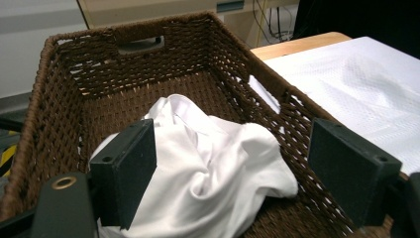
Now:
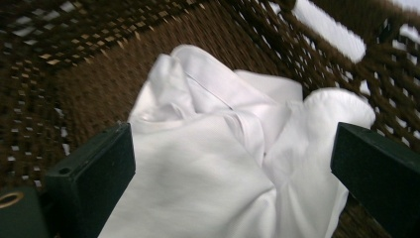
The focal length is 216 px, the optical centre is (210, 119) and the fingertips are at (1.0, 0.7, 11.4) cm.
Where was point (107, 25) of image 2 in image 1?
[130, 76]
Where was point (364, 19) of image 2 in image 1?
[276, 89]
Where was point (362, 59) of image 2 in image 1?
[279, 113]
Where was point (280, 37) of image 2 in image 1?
[240, 97]
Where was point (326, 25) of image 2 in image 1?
[263, 91]
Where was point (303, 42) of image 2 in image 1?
[252, 101]
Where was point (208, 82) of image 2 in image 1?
[188, 119]
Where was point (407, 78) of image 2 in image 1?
[298, 124]
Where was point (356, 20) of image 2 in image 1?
[273, 89]
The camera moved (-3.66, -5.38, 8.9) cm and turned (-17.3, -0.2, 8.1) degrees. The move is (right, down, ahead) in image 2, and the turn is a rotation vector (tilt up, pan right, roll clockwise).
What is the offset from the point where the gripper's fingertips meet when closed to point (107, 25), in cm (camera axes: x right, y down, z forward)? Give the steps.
In image 1: (130, 76)
Lens distortion: small
Without the rotation = (130, 76) rotated by (17.3, 0.2, -8.1) degrees = (112, 16)
Shift in y = 16 - 25 = -9 px, too small to triangulate
Depth: about 26.3 cm
Right of the camera: about -12.6 cm
Down from the camera: about -11.6 cm
From the fingertips = (right, down, depth) - fingertips = (-12.6, -11.6, 26.3) - (1.0, 0.7, 11.4) = (-13.6, -12.3, 14.9) cm
Between the fingers? no
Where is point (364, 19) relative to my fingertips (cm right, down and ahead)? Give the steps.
In image 1: (276, 89)
Lens distortion: small
Without the rotation = (276, 89) rotated by (17.3, 0.2, -8.1) degrees = (273, 7)
Shift in x = 273 - 364 = -91 px
Pixels from centre = 273 - 210 = 63 px
Depth = (focal length * move right - pixels from centre * move ahead) / shift = (216 * (-3.66) - 63 * 8.9) / (-91) = (-790.56 - 560.7) / (-91) = -1351.26 / (-91) = 14.8 cm
Right of the camera: about 10.7 cm
Down from the camera: about -6.9 cm
From the fingertips = (right, down, depth) - fingertips = (10.7, -6.9, 14.8) - (1.0, 0.7, 11.4) = (9.7, -7.6, 3.4) cm
Between the fingers? no
